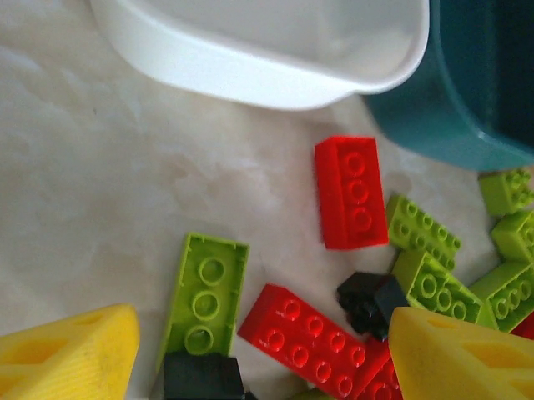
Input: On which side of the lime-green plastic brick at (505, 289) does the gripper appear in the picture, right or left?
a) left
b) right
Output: a
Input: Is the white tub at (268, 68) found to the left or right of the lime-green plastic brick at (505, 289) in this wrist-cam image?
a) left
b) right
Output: a
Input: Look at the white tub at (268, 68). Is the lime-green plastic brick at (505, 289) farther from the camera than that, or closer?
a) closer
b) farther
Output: b
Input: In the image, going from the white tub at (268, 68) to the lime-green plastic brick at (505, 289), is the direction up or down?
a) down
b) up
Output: a
